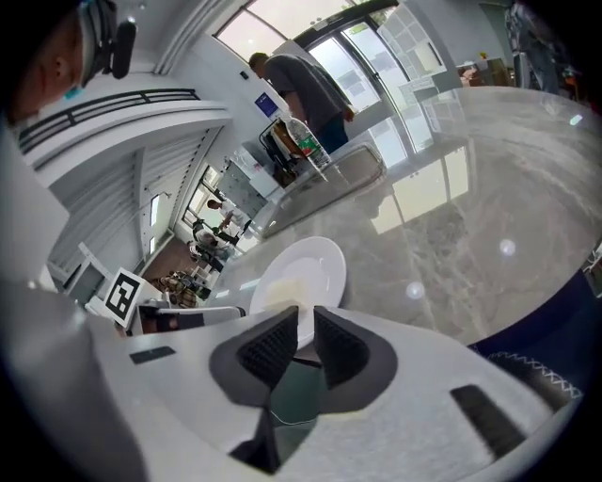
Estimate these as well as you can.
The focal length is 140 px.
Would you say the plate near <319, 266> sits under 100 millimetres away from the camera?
No.
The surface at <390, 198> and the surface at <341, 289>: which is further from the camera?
The surface at <390, 198> is farther.
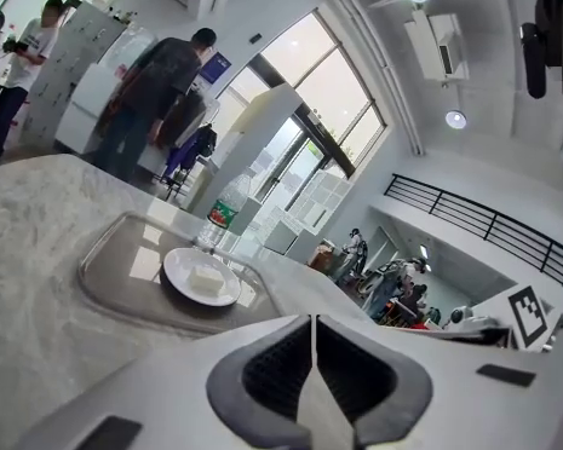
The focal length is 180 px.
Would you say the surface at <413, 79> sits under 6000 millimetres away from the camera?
Yes.
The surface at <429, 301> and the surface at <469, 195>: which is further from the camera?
The surface at <429, 301> is farther.
